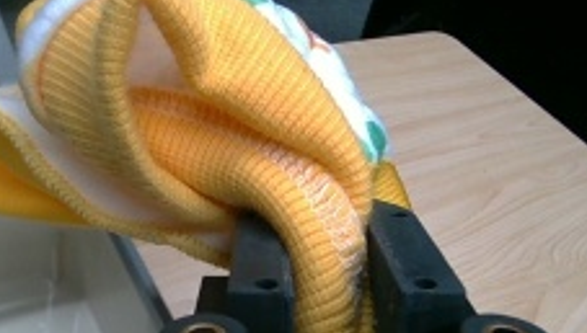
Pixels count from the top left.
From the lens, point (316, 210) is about 0.092 m away.
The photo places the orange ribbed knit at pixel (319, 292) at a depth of 0.089 m.
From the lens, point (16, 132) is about 0.098 m away.
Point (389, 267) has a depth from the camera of 0.083 m.
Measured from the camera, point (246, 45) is 0.092 m away.
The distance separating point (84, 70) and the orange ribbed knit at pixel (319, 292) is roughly 0.052 m.
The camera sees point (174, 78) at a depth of 0.095 m.
